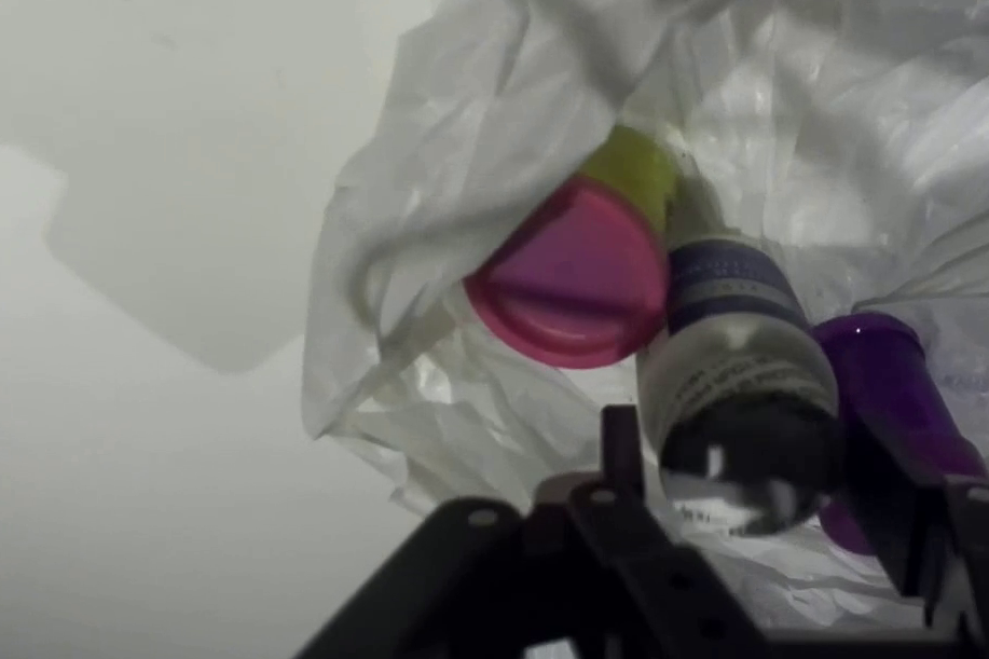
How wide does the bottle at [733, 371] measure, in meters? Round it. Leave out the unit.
0.04
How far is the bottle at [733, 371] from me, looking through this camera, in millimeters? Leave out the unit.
174
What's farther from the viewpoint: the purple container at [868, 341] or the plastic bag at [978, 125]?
purple container
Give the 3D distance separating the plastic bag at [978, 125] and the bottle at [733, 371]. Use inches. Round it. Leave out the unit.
4
